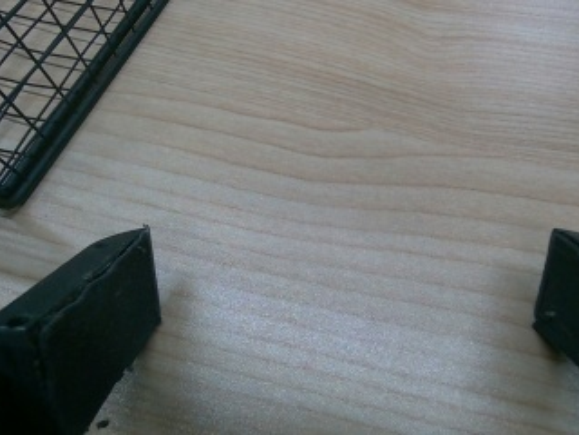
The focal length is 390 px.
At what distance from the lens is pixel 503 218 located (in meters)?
0.105

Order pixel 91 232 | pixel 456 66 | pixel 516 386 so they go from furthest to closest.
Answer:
pixel 456 66 > pixel 91 232 > pixel 516 386

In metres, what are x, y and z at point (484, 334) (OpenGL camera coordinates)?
(0.047, -0.028, -0.092)

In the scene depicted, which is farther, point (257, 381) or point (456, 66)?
point (456, 66)

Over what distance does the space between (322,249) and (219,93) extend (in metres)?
0.064

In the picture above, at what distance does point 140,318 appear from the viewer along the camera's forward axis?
0.259 feet

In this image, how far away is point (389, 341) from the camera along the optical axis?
0.304 feet

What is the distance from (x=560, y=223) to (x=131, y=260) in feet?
0.355

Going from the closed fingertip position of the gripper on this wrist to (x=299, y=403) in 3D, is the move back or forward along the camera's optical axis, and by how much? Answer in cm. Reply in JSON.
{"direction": "back", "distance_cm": 2.4}

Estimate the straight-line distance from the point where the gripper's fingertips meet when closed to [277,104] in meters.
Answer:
0.051

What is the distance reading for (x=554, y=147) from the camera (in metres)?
0.114

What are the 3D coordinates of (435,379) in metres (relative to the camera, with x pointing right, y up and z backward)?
(0.034, -0.037, -0.088)

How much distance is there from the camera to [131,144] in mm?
123

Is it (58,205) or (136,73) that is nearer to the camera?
(58,205)

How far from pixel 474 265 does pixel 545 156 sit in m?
0.044

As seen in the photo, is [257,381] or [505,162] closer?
[257,381]

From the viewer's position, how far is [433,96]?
0.410 ft

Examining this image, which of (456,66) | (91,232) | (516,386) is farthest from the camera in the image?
(456,66)

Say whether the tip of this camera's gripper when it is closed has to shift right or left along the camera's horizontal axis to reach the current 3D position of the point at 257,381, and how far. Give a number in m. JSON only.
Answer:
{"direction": "left", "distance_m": 0.023}

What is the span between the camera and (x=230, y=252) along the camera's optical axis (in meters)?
0.105

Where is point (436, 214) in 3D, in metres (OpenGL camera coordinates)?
(0.041, 0.001, -0.107)

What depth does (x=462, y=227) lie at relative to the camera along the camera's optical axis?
0.105m

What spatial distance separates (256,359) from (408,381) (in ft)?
0.117

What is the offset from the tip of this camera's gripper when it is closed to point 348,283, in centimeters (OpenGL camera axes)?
(0.0, -0.8, 1.2)

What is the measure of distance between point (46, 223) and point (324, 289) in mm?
79

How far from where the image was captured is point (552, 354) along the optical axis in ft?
0.292

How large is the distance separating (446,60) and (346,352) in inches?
4.04
